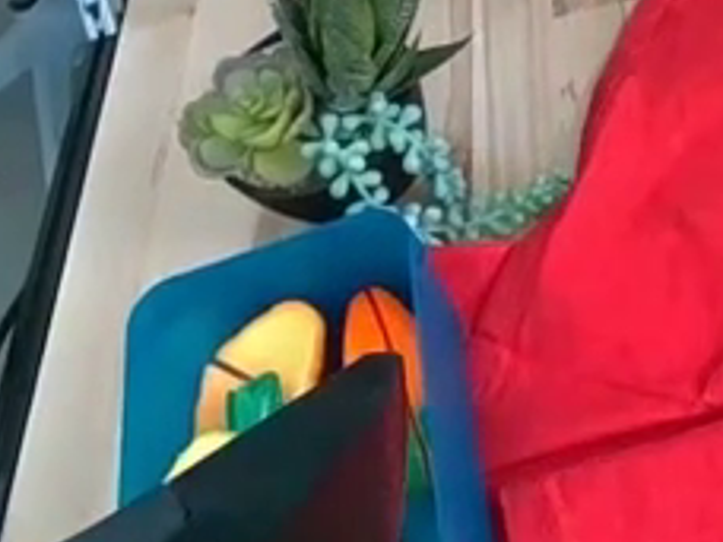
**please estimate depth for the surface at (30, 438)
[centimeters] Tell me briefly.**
The surface at (30, 438) has a depth from the camera of 52.8 centimeters.

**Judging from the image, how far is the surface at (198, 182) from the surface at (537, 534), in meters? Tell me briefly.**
The straight-line distance between the surface at (198, 182) and the surface at (537, 534) is 0.276 meters.

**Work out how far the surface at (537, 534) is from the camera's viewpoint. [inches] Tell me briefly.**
The surface at (537, 534) is at a depth of 15.1 inches.

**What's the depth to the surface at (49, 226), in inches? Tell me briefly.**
The camera sees the surface at (49, 226) at a depth of 23.6 inches.

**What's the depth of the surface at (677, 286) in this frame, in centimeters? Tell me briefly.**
In this image, the depth of the surface at (677, 286) is roughly 40.9 centimeters.

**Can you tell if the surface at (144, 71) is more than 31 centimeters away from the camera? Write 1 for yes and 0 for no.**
1

